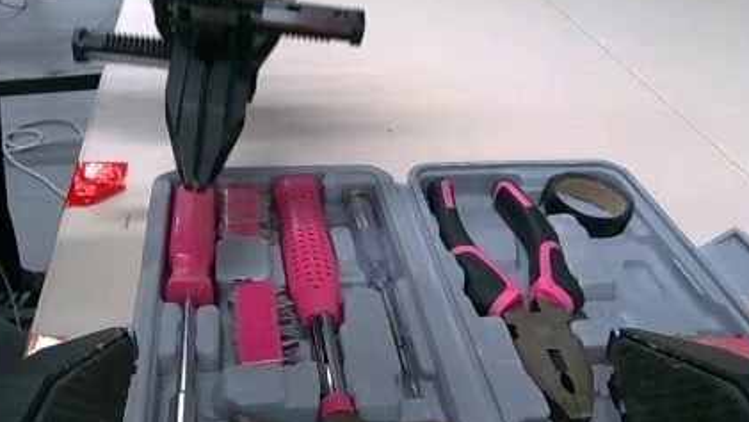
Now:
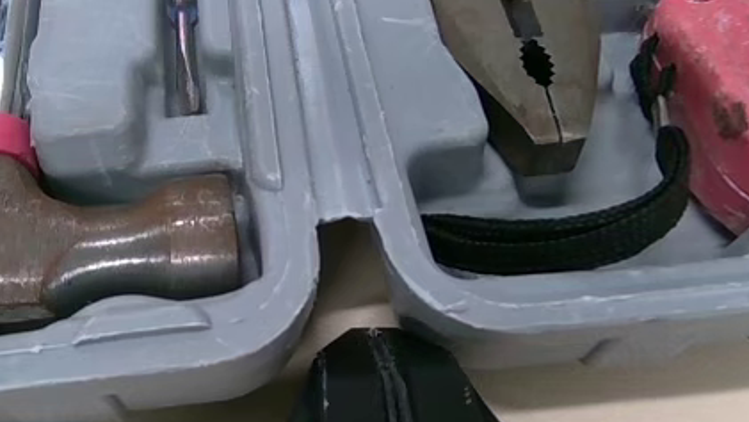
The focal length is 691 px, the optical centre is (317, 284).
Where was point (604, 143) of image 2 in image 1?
[599, 418]
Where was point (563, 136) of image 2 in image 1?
[581, 415]
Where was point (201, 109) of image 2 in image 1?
[420, 395]
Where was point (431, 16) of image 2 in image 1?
[519, 359]
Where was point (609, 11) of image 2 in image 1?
[595, 356]
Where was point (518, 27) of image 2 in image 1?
[557, 365]
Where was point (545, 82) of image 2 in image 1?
[571, 392]
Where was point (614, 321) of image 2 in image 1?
out of view
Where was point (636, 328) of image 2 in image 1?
out of view
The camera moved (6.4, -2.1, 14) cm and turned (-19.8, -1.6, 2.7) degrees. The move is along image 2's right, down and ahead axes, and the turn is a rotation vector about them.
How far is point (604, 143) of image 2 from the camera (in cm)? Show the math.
In image 1: (599, 418)
Lens distortion: small
Corrected for the turn = (599, 418) rotated by (19.8, 1.6, -2.7) degrees = (621, 163)
Disparity in y = 163 - 143 = 20 px
Pixels from centre = 163 - 284 = -121 px
Depth = (focal length * move down - pixels from centre * move ahead) / disparity = (691 * (-2.1) - (-121) * 14) / 20 = (-1451.1 - (-1694)) / 20 = 242.9 / 20 = 12.1 cm
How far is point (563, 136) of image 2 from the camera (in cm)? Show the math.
In image 1: (581, 415)
Lens distortion: small
Corrected for the turn = (581, 415) rotated by (19.8, 1.6, -2.7) degrees = (603, 161)
Disparity in x = 603 - 563 = 40 px
Pixels from centre = 603 - 317 = 286 px
Depth = (focal length * move right - pixels from centre * move ahead) / disparity = (691 * 6.4 - 286 * 14) / 40 = (4422.4 - 4004) / 40 = 418.4 / 40 = 10.5 cm
